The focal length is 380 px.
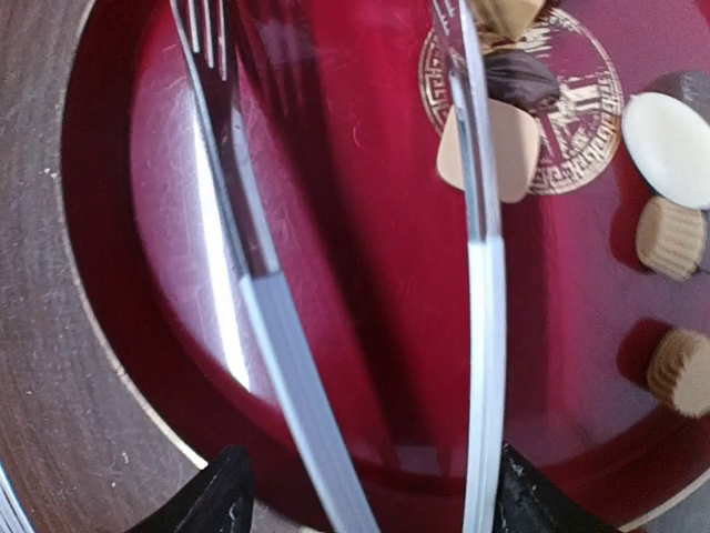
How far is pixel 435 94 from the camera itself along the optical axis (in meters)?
0.103

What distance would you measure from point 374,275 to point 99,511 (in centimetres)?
18.7

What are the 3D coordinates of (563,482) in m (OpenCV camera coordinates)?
(0.074, 0.080, 0.108)

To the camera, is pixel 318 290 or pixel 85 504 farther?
pixel 85 504

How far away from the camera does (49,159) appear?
0.394ft

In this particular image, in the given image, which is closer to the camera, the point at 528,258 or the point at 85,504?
the point at 528,258

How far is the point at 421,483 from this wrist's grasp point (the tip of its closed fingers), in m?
0.035

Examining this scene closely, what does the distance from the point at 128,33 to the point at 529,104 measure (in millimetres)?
140

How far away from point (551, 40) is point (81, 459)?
261mm

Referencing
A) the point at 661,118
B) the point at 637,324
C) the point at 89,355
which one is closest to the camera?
the point at 661,118

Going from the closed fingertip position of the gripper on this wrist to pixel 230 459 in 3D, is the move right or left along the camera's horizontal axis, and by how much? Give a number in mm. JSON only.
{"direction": "left", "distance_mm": 35}

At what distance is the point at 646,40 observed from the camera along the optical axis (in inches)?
3.73

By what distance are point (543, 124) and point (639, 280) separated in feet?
0.201

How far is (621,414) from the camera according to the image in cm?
10.6

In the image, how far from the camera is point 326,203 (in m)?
0.109

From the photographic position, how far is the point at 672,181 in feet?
0.272

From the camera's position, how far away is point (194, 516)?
60 millimetres

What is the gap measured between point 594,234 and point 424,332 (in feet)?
0.205

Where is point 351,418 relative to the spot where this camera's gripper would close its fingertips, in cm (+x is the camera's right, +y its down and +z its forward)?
(-0.5, -0.6, 2.1)

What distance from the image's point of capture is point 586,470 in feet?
0.351

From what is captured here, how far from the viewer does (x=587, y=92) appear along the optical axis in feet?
0.322

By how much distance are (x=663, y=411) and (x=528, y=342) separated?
0.237 feet

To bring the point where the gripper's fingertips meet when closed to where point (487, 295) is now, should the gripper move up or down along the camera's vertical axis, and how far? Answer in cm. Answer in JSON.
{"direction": "up", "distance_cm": 4.8}

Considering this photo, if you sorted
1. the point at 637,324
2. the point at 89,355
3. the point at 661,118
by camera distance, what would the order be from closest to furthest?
the point at 661,118 → the point at 637,324 → the point at 89,355

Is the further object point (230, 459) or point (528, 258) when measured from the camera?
point (528, 258)

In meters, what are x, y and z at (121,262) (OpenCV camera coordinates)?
(-0.078, 0.000, 0.107)

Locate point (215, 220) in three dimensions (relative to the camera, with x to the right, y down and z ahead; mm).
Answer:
(-45, -14, 112)
